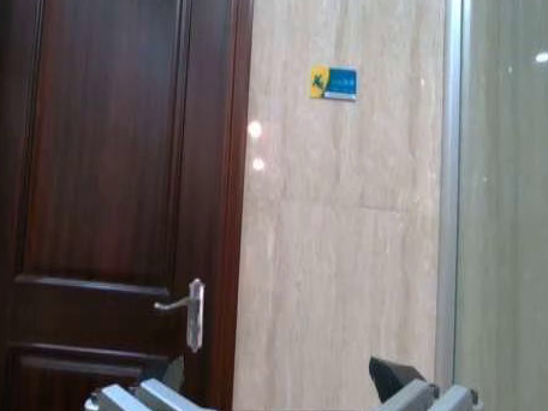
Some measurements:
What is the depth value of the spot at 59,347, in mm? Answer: 1014
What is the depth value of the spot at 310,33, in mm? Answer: 1063
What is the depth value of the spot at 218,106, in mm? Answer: 1125
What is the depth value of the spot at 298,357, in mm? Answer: 954
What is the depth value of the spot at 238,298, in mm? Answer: 966
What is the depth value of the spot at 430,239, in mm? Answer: 1013
